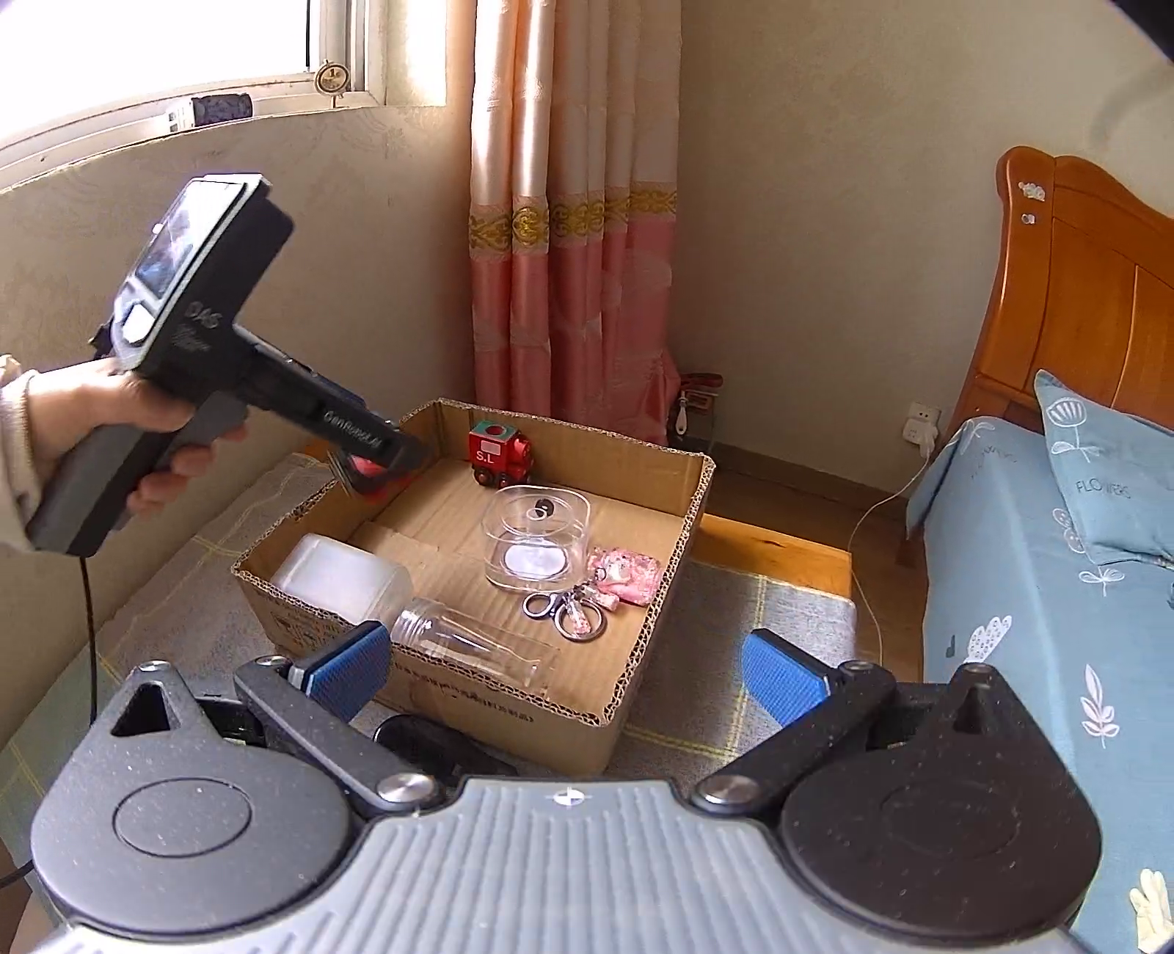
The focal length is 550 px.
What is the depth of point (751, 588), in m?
0.402
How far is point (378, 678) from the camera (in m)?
0.116
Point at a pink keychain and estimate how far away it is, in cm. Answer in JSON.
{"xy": [621, 577], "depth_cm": 35.8}
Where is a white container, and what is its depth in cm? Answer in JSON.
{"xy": [338, 577], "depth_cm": 32.6}
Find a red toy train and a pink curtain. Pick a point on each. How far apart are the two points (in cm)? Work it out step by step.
Red toy train: at (500, 456), depth ≈ 44.8 cm
Pink curtain: at (580, 243), depth ≈ 70.8 cm
Offset in the image plane ≈ 33.6 cm
Depth offset = 70.8 - 44.8 = 26.0 cm
Straight-line distance = sqrt(offset in the image plane^2 + depth offset^2) = sqrt(33.6^2 + 26.0^2) = 42.5 cm
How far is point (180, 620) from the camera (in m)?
0.348
